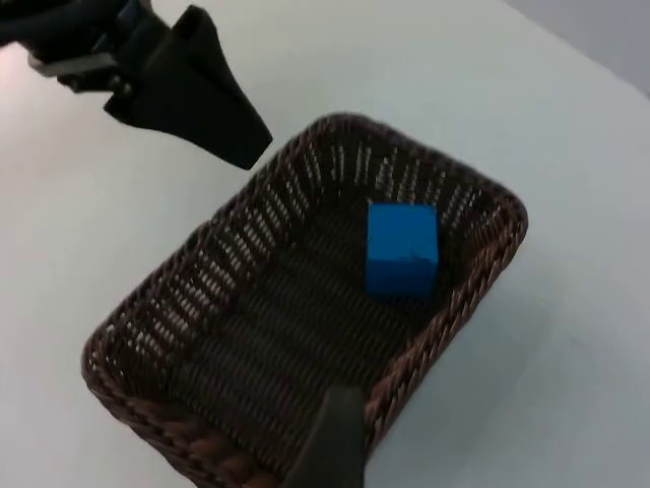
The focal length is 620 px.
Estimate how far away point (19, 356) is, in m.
0.47
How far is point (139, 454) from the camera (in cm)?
43.0
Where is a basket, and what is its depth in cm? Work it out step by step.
Location: (217, 361)
Opposite edges: (171, 463), (438, 152)
Size in pixels = sqrt((438 - 171)**2 + (463 - 152)**2) = 410 px
Physical size ~ 29.6 cm
Depth = focal length * physical size / size in pixels = 620 * 29.6 / 410 = 44.8 cm
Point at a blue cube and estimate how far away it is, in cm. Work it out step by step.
Location: (402, 231)
Opposite edges: (401, 294), (403, 204)
Size in pixels = sqrt((403 - 401)**2 + (294 - 204)**2) = 90 px
Physical size ~ 6.8 cm
Depth = focal length * physical size / size in pixels = 620 * 6.8 / 90 = 46.8 cm
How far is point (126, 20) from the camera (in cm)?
25.7
